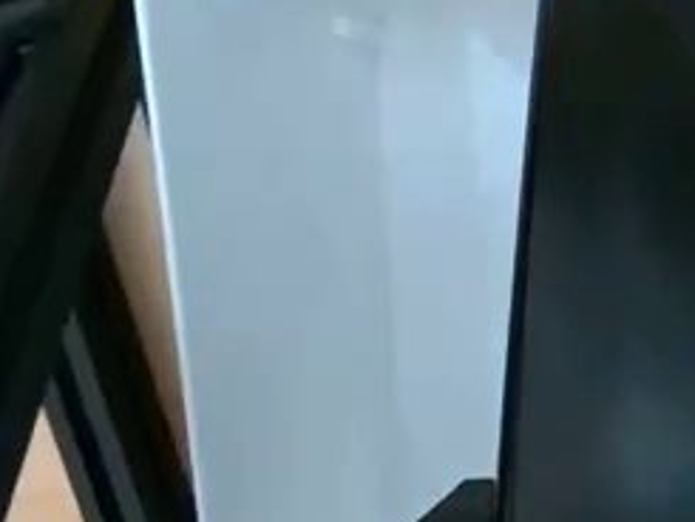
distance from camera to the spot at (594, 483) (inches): 3.1
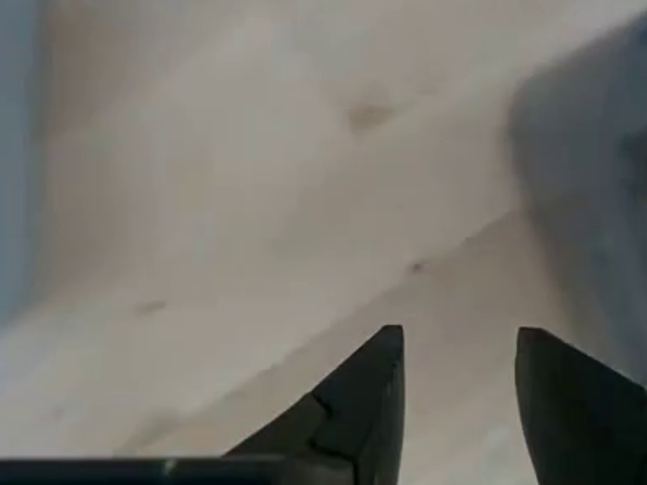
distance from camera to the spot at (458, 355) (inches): 7.1
